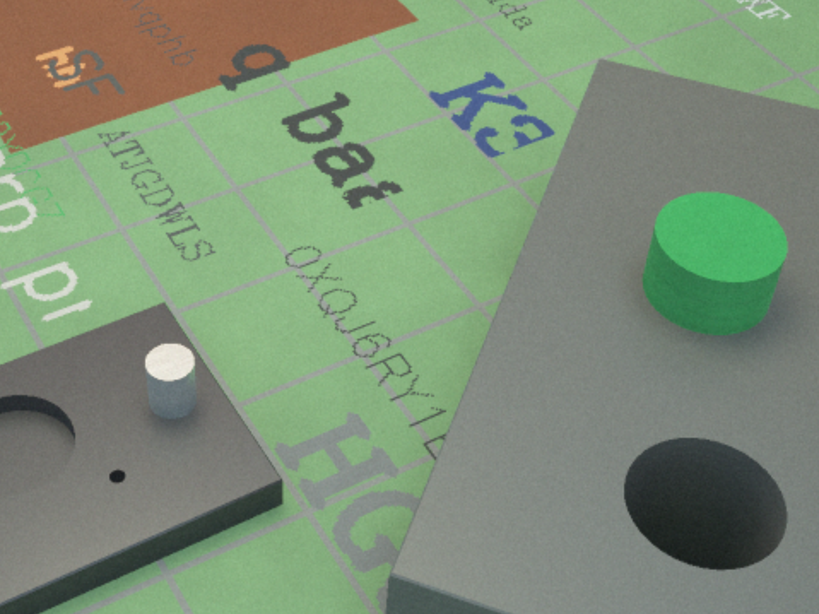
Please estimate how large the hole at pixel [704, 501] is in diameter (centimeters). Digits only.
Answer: 3.4
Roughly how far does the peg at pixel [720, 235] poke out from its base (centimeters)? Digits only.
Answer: 1.8
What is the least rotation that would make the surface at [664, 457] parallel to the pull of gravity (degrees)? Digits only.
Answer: 0
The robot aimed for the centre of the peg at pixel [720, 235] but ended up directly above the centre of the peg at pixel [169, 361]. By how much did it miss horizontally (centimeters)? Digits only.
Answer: 13.3
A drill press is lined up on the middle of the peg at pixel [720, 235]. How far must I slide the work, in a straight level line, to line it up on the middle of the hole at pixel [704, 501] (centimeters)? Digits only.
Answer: 6.5
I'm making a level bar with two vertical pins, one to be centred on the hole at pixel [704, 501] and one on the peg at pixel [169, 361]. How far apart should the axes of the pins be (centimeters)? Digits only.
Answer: 13.3
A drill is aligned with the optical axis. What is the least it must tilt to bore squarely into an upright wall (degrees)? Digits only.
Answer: 47
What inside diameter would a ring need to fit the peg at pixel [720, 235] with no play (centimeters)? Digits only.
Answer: 3.1
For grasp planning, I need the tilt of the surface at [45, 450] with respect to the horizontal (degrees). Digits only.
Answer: 0
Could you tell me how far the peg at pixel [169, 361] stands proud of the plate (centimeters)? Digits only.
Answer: 1.5
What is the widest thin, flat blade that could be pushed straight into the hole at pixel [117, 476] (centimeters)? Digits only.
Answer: 0.4
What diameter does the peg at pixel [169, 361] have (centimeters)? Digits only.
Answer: 1.2
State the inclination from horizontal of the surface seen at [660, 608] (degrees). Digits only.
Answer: 0
